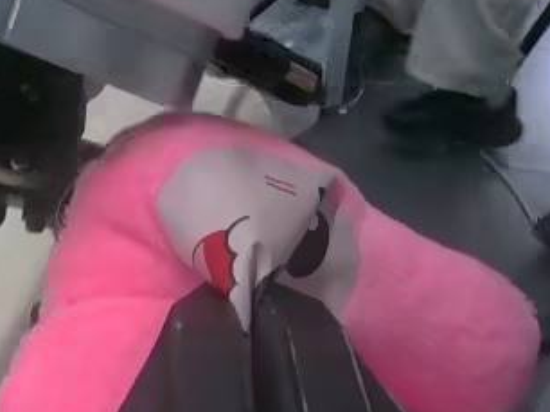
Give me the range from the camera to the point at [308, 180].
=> 10.7 centimetres
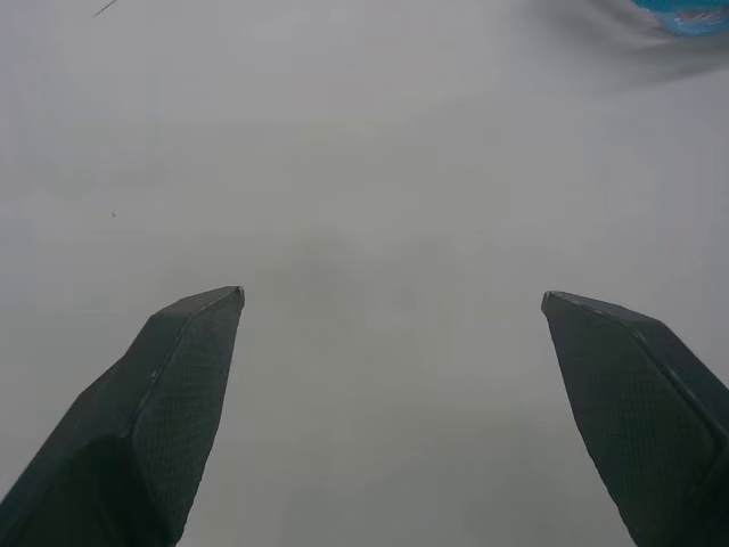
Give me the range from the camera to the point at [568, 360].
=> 8.9 centimetres
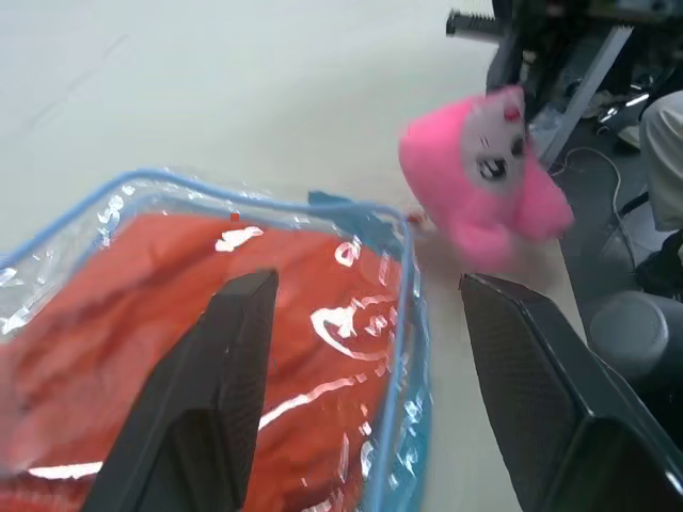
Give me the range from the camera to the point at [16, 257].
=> 23.8 centimetres
